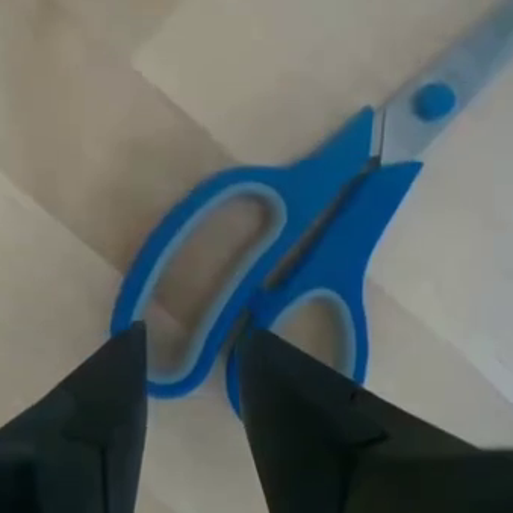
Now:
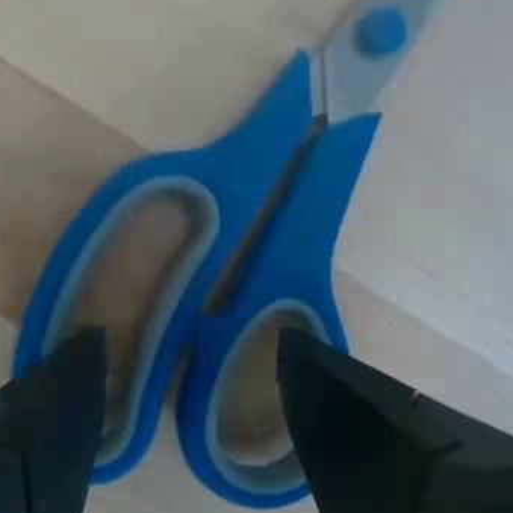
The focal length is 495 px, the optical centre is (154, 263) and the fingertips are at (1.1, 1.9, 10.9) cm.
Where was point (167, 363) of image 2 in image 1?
[228, 319]
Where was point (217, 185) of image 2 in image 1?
[289, 195]
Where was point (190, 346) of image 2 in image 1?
[248, 309]
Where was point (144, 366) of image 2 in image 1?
[207, 324]
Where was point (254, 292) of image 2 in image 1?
[302, 279]
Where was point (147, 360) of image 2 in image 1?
[211, 320]
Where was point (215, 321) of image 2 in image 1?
[269, 295]
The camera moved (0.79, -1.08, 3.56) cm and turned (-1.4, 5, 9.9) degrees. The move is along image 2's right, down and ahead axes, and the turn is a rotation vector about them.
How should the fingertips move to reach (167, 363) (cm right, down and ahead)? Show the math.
Match in image 1: (228, 319)
Lens distortion: small
Without the rotation = (228, 319) rotated by (1.4, -5, -9.9) degrees = (192, 297)
Disparity in y = 297 - 363 = -66 px
Pixels from centre = 297 - 263 = 34 px
Depth = (focal length * move down - pixels from centre * move ahead) / disparity = (495 * (-1.08) - 34 * 3.56) / (-66) = (-534.6 - 121.04) / (-66) = -655.64 / (-66) = 9.9 cm
Right of the camera = (x - centre x) * depth / focal length = (167 - 154) * 9.9 / 495 = 0.3 cm
Down from the camera = (y - centre y) * depth / focal length = (363 - 263) * 9.9 / 495 = 2.0 cm
From the fingertips = (right, down, depth) - fingertips = (0.3, 2.0, 9.9) - (1.1, 1.9, 10.9) = (-0.8, 0.1, -1.0) cm
Would the fingertips close on that exact spot? yes
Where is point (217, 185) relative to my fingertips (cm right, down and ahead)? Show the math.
Match in image 1: (289, 195)
Lens distortion: small
Without the rotation = (289, 195) rotated by (1.4, -5, -9.9) degrees = (230, 166)
Disparity in y = 166 - 185 = -19 px
Pixels from centre = 166 - 263 = -97 px
Depth = (focal length * move down - pixels from centre * move ahead) / disparity = (495 * (-1.08) - (-97) * 3.56) / (-19) = (-534.6 - (-345.32)) / (-19) = -189.28 / (-19) = 10.0 cm
Right of the camera = (x - centre x) * depth / focal length = (217 - 154) * 10.0 / 495 = 1.3 cm
Down from the camera = (y - centre y) * depth / focal length = (185 - 263) * 10.0 / 495 = -1.6 cm
From the fingertips = (right, down, depth) - fingertips = (1.3, -1.6, 10.0) - (1.1, 1.9, 10.9) = (0.2, -3.5, -0.9) cm
Would the fingertips close on that exact spot? no
